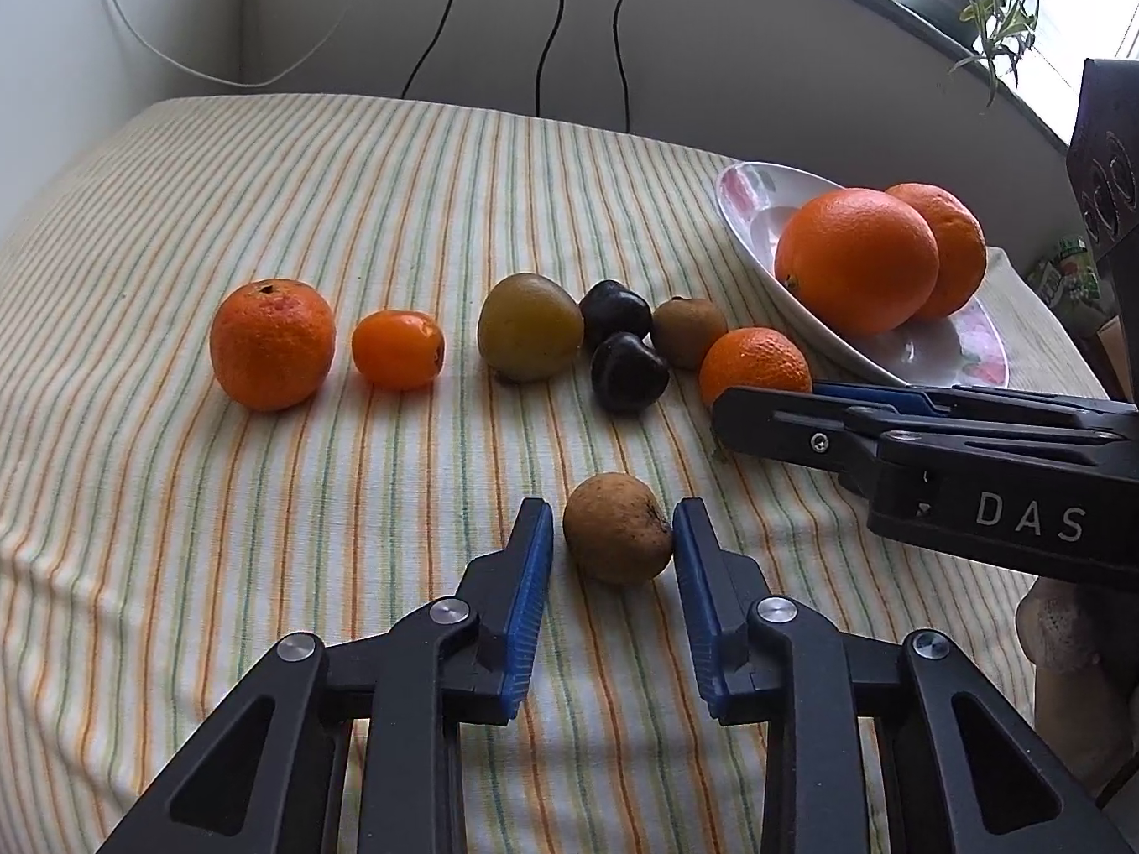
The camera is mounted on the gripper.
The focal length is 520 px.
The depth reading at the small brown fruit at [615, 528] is 112 mm.
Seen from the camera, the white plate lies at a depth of 230 mm.
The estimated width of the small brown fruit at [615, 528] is 23 mm.
